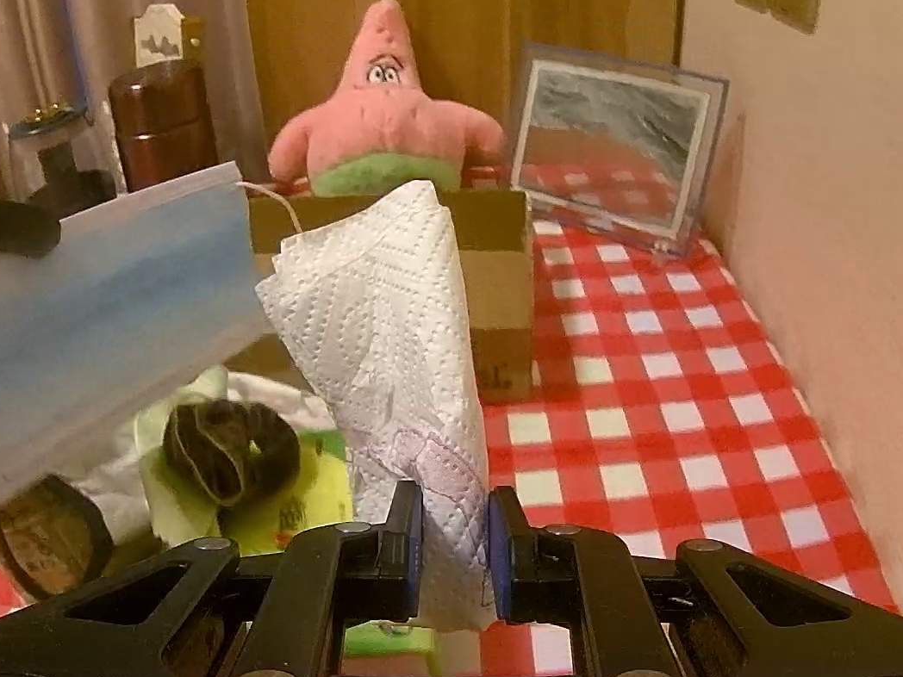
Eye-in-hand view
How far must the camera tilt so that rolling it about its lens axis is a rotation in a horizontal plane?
52°
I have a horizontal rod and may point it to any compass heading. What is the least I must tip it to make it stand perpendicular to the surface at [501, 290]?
89°
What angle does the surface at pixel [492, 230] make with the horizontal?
87°
